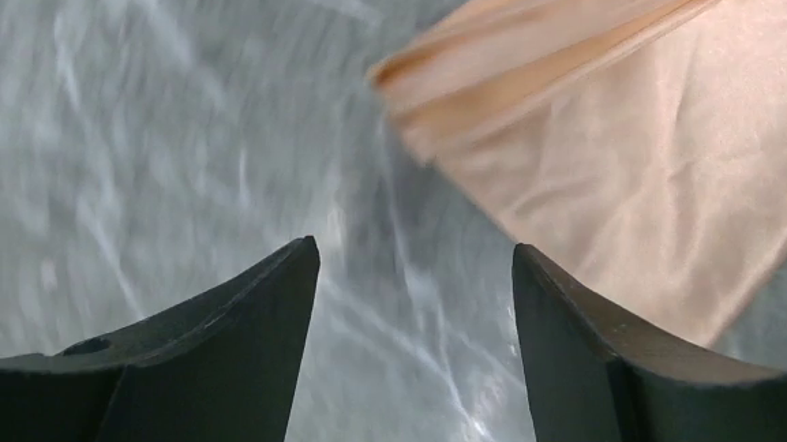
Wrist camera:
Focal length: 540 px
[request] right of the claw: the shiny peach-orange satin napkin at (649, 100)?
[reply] yes
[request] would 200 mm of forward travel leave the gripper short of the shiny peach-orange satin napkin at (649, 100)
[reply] no
